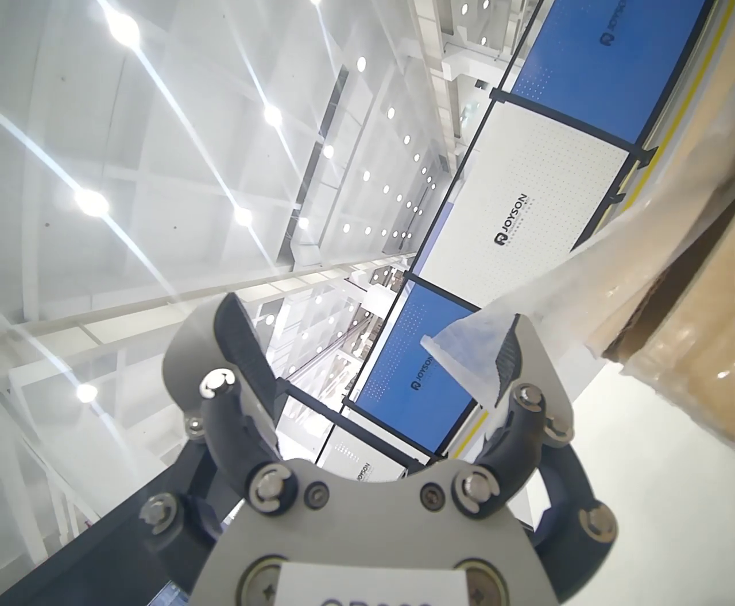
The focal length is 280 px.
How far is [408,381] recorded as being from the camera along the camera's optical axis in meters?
2.560

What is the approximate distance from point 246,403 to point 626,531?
36.8cm

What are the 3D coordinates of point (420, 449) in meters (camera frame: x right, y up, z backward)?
(0.443, -1.425, -2.653)

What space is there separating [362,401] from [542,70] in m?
3.072

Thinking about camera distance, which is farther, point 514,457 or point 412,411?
point 412,411

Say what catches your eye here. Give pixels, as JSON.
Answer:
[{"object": "box", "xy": [677, 322]}]

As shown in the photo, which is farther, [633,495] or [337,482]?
[633,495]

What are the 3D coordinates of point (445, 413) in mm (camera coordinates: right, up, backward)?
(652, -1017, -2518)

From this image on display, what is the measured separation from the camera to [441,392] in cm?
249.0

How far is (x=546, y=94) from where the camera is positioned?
5.924 ft

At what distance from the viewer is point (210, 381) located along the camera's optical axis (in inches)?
2.96

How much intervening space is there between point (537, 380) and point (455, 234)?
89.04 inches

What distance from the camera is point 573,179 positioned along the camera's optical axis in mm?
1872

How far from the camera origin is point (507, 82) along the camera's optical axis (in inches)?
74.05

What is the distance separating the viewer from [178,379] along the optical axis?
78mm

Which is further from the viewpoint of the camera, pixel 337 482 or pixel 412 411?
pixel 412 411

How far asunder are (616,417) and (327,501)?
41.5 centimetres

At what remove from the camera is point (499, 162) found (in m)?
1.996
